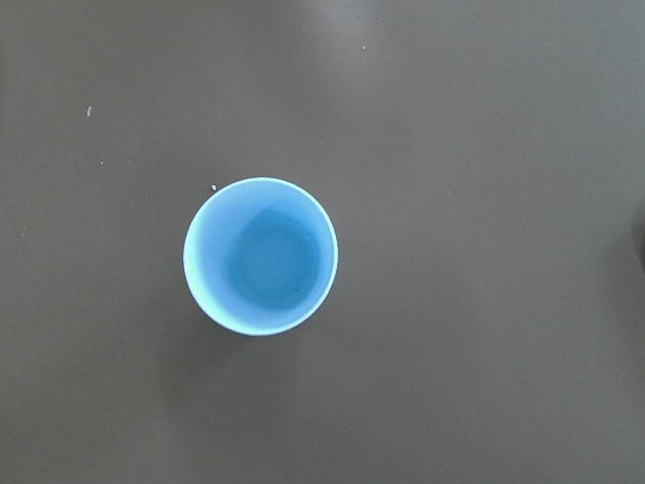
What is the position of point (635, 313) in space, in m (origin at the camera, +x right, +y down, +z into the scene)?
(0.197, 0.045, 0.345)

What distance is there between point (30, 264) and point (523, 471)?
33.3 centimetres

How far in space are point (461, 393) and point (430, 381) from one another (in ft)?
0.065

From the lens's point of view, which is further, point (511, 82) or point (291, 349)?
point (511, 82)

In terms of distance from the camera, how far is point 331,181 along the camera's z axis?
0.354m

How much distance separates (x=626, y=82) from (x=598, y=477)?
0.254 meters

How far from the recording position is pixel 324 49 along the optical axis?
365 millimetres

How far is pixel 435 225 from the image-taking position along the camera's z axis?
0.351m

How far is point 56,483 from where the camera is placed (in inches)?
12.96

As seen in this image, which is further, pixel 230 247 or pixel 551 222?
pixel 551 222

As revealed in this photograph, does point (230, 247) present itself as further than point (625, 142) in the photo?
No

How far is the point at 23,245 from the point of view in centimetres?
34.7

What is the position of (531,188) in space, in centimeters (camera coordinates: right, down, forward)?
(13.6, -3.5, 35.4)

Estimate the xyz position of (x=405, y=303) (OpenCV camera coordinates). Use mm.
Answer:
(52, 39, 345)

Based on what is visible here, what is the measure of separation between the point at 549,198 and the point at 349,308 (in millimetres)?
148

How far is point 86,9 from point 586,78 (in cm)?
34.3

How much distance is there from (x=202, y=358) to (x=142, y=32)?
8.79 inches

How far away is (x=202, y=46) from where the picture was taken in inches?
14.36

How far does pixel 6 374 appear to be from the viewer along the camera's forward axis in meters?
0.337

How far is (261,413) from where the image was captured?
33.6 centimetres

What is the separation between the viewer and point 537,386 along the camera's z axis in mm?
339
